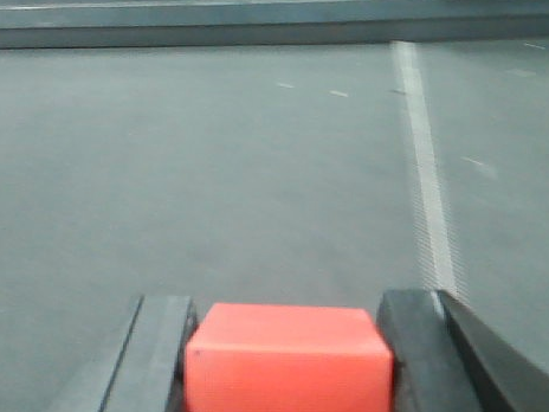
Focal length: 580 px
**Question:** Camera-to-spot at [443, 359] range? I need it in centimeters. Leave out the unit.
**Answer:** 9.1

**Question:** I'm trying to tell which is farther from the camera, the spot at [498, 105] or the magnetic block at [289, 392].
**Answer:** spot at [498, 105]

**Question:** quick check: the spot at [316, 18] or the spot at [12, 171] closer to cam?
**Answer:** spot at [12, 171]

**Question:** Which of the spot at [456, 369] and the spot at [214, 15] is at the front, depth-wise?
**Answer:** spot at [456, 369]

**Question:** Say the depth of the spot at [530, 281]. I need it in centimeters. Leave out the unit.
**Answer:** 53.2

